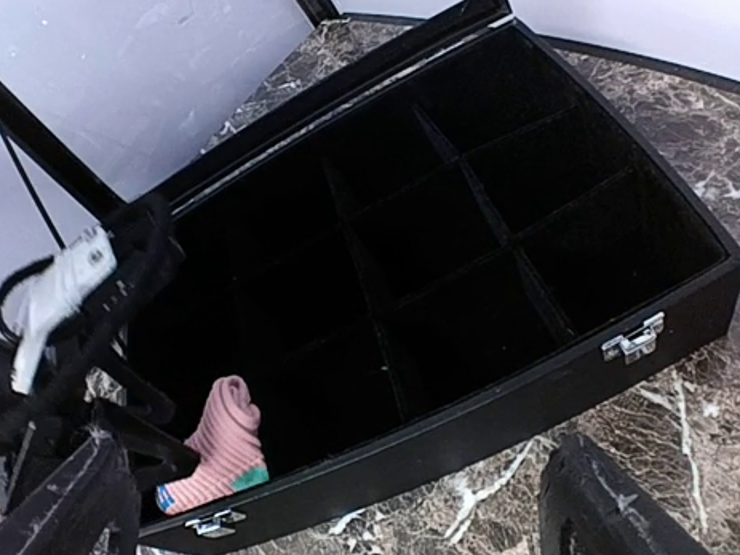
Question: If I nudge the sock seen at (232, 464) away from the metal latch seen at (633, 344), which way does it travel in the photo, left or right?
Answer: left

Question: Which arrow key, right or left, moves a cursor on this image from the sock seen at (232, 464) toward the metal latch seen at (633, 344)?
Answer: right

